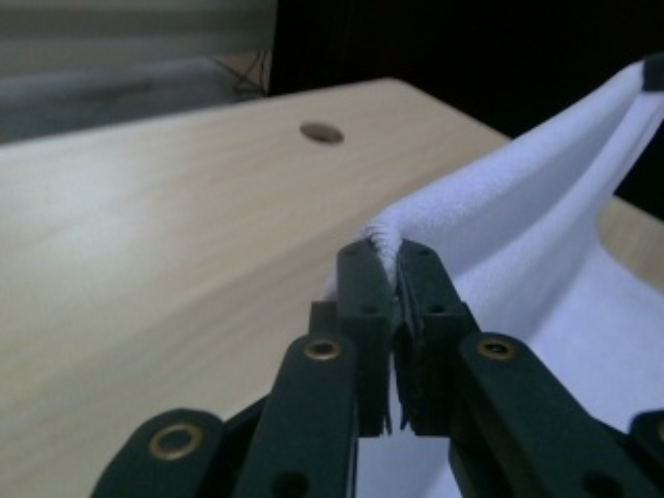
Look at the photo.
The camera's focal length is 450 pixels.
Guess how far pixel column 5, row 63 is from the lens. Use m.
1.21 meters

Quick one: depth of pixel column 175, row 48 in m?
1.61 meters

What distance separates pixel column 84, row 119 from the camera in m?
1.61 meters

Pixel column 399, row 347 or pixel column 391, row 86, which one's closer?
Pixel column 399, row 347

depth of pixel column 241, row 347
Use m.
0.26 meters

